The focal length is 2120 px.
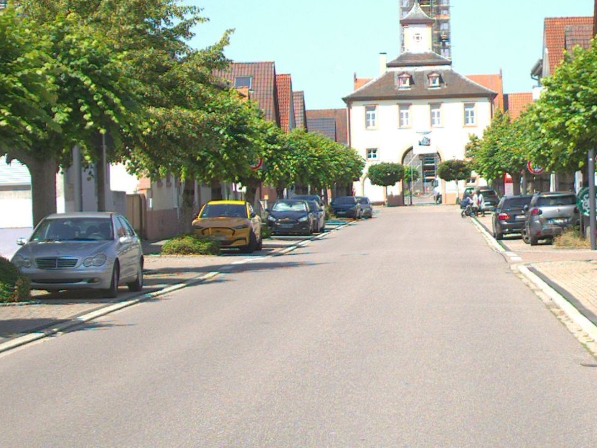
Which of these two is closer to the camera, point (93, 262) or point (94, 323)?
point (94, 323)

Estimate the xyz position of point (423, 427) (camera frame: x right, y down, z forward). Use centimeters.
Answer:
(83, 135, 1409)

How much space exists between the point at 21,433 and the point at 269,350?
7.28 meters

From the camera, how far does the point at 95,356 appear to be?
22010mm

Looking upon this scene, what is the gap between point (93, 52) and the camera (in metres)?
39.4

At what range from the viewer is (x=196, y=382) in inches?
707

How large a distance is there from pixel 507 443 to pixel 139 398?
14.5 ft

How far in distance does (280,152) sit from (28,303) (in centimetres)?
3865

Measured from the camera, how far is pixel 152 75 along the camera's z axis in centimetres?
4572

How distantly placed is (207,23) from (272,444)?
3471 cm

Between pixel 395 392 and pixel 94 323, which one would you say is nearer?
pixel 395 392

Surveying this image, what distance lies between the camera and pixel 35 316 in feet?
97.7

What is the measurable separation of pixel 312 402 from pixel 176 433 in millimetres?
2224

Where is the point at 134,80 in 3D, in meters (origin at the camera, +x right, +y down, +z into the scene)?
(-3.05, -2.65, 39.74)

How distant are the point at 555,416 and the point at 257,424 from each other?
7.24 feet

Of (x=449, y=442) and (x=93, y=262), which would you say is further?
(x=93, y=262)

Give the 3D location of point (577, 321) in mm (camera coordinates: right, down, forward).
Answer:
(3506, 1214, 26533)

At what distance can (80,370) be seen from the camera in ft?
66.8

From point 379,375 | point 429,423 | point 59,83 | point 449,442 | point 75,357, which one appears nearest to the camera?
point 449,442

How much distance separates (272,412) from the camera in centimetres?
1507

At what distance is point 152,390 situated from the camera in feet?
57.4

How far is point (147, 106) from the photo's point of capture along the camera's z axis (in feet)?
132

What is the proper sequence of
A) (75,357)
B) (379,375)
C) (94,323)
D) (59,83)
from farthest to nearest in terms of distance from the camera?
(59,83)
(94,323)
(75,357)
(379,375)
